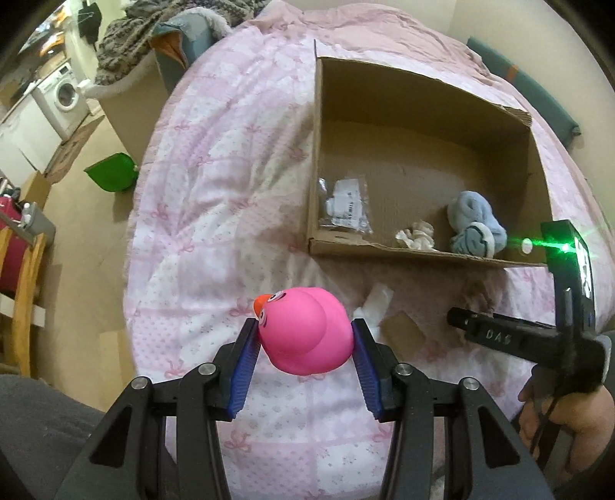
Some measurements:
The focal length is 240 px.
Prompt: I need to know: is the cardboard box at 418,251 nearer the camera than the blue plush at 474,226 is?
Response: Yes.

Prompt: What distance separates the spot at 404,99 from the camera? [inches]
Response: 8.0

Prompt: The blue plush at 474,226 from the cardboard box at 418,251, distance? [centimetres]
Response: 11.2

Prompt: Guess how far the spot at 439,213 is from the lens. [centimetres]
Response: 25.2

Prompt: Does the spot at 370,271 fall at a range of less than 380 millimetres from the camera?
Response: Yes.

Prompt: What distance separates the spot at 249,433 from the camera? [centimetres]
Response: 16.3

